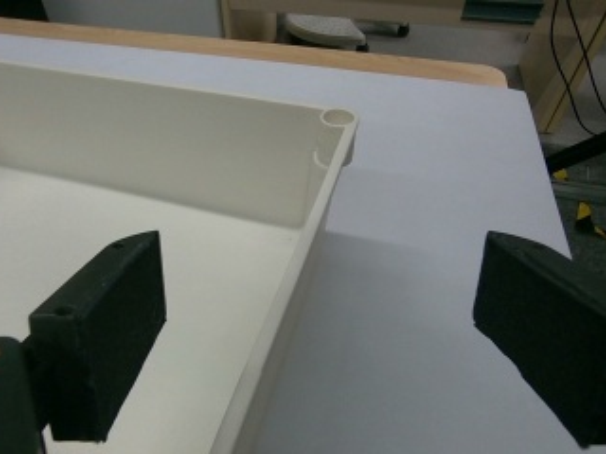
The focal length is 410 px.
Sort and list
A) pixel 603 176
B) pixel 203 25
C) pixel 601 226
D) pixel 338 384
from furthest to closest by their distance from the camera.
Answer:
1. pixel 203 25
2. pixel 603 176
3. pixel 601 226
4. pixel 338 384

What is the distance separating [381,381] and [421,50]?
1.953m

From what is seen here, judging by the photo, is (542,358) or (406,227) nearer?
(542,358)

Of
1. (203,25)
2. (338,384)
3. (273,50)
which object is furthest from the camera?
(203,25)

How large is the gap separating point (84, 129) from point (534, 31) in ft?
4.504

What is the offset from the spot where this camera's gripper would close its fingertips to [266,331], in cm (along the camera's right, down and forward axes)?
(-1.4, 2.3, 0.4)

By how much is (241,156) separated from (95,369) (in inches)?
7.21

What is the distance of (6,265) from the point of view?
0.230 metres

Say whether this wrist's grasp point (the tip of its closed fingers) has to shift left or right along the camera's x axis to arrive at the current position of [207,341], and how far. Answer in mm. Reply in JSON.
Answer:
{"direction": "left", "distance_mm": 50}

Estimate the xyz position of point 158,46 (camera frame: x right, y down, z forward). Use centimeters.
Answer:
(-17.5, -21.9, 48.7)

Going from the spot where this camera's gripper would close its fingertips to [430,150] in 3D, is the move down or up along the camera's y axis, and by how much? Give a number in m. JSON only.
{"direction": "up", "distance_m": 0.065}

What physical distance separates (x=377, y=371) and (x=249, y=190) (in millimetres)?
126

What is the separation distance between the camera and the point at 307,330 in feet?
0.677

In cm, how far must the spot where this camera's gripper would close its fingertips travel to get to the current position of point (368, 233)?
14.7

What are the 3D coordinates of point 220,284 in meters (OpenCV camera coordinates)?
(-0.045, 0.032, 0.223)

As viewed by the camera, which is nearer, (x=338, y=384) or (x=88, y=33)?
(x=338, y=384)

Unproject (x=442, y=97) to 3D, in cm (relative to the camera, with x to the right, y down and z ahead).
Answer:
(12.5, -11.7, 37.7)

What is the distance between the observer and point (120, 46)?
19.26 inches

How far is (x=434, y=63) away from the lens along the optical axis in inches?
18.24

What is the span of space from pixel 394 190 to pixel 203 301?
0.490 ft

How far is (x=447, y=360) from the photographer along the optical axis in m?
0.196

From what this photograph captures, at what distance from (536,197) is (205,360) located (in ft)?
0.774

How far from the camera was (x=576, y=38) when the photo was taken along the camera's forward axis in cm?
121.6

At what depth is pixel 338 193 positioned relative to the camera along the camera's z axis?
28.1cm

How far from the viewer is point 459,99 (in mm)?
374

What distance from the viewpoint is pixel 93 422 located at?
0.066 meters

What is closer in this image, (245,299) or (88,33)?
(245,299)
